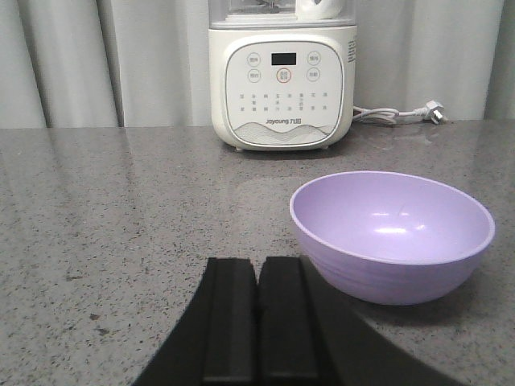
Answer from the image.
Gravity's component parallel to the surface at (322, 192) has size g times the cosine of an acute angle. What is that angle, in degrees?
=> 25
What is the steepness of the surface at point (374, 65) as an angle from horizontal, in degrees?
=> 88
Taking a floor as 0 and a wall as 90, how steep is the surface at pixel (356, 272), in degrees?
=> 75
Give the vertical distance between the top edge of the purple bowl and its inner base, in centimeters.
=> 5.2
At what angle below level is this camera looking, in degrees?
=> 25
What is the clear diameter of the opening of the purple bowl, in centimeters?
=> 13.0
